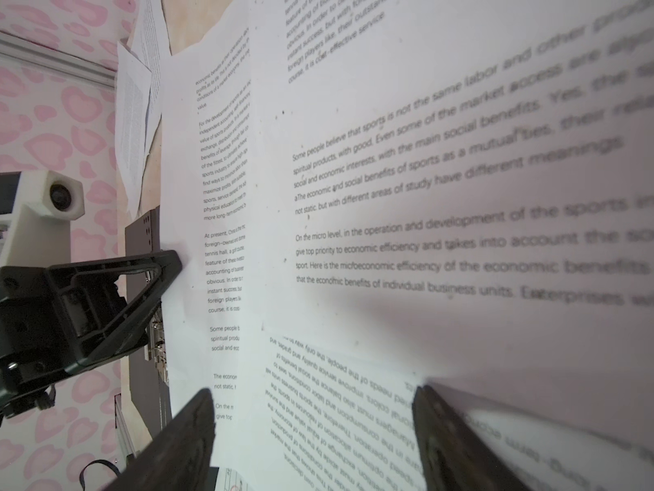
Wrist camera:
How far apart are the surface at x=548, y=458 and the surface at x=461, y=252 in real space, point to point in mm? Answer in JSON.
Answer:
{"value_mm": 55}
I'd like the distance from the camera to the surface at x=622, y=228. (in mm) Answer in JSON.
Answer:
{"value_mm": 65}
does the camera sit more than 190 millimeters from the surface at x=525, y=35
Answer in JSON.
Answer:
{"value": false}
